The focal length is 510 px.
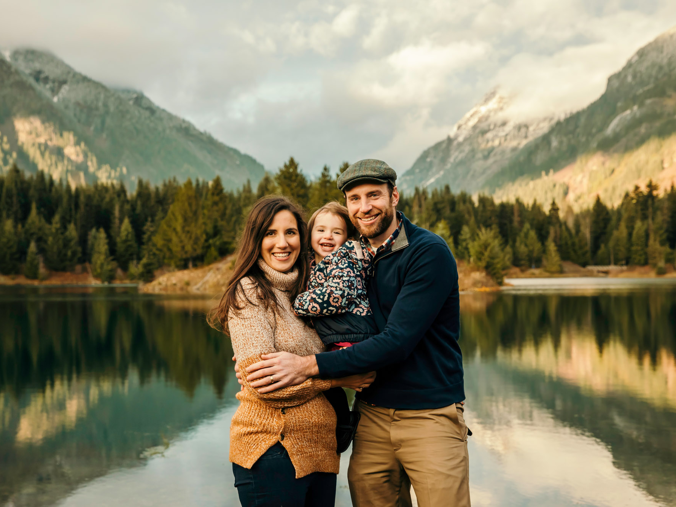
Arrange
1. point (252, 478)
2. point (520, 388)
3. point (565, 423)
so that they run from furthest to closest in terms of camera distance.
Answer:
point (520, 388)
point (565, 423)
point (252, 478)

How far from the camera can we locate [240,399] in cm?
287

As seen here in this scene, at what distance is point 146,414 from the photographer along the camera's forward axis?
11107mm

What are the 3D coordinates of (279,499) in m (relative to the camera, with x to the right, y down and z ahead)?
(-0.33, 1.39, 2.89)

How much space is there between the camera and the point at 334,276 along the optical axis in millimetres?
3114

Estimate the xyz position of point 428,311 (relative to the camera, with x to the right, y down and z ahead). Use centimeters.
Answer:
(53, 34, 300)

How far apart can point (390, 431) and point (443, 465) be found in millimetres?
384

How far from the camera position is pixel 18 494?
687cm

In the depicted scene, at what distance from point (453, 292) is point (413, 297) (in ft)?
1.37

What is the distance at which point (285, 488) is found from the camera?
2.89 meters

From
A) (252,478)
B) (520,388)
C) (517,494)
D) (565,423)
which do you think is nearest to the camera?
(252,478)

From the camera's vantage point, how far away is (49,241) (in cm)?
7719

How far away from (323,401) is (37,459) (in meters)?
7.46

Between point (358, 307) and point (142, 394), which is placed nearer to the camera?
point (358, 307)

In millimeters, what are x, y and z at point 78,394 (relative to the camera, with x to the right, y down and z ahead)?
(-6432, 3513, 12666)

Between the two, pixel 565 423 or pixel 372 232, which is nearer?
pixel 372 232

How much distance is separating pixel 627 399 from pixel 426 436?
1073cm

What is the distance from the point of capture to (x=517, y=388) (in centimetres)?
1270

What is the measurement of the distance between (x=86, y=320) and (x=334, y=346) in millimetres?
28066

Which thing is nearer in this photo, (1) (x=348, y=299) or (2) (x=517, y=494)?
(1) (x=348, y=299)

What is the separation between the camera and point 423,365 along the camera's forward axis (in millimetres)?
3230

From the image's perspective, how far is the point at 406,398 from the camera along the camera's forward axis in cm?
322

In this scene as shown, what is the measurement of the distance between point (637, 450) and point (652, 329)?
1696cm
